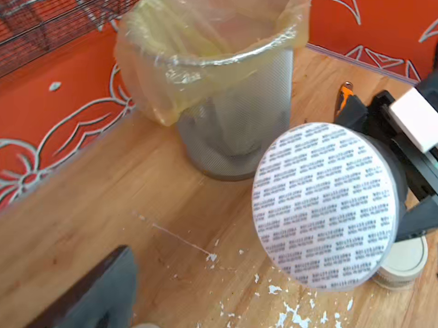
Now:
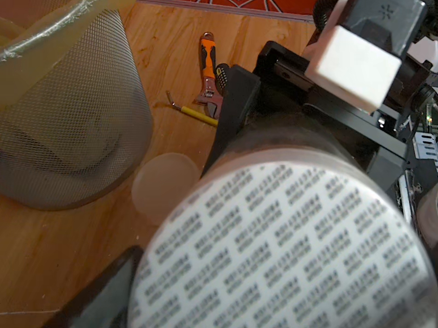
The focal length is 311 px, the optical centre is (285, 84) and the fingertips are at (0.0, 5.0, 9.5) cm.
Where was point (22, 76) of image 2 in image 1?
[235, 75]
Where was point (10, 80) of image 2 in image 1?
[229, 75]
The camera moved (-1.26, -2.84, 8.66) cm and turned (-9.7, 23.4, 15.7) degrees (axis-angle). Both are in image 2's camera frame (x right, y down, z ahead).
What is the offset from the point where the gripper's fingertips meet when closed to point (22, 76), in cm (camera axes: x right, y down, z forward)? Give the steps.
In image 1: (235, 75)
Lens distortion: small
Without the rotation = (235, 75) rotated by (9.7, -23.4, -15.7) degrees = (77, 52)
Disparity in x = 77 - 22 = 55 px
Pixels from centre = 77 - 285 = -208 px
Depth = (focal length * move right - pixels from centre * move ahead) / disparity = (311 * (-1.26) - (-208) * 8.66) / 55 = (-391.86 - (-1801.28)) / 55 = 1409.42 / 55 = 25.6 cm
Right of the camera = (x - centre x) * depth / focal length = (22 - 285) * 25.6 / 311 = -21.6 cm
Down from the camera = (y - centre y) * depth / focal length = (76 - 84) * 25.6 / 311 = -0.7 cm
From the fingertips = (right, down, depth) - fingertips = (-21.6, -0.7, 25.6) - (0.0, 5.0, 9.5) = (-21.6, -5.7, 16.1) cm
Between the fingers? no
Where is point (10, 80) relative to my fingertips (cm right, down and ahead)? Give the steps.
In image 1: (229, 75)
Lens distortion: small
Without the rotation = (229, 75) rotated by (9.7, -23.4, -15.7) degrees = (69, 54)
Disparity in x = 69 - 10 = 59 px
Pixels from centre = 69 - 285 = -216 px
Depth = (focal length * move right - pixels from centre * move ahead) / disparity = (311 * (-1.26) - (-216) * 8.66) / 59 = (-391.86 - (-1870.56)) / 59 = 1478.7 / 59 = 25.1 cm
Right of the camera = (x - centre x) * depth / focal length = (10 - 285) * 25.1 / 311 = -22.2 cm
Down from the camera = (y - centre y) * depth / focal length = (80 - 84) * 25.1 / 311 = -0.3 cm
From the fingertips = (right, down, depth) - fingertips = (-22.2, -0.3, 25.1) - (0.0, 5.0, 9.5) = (-22.2, -5.3, 15.6) cm
Between the fingers? no
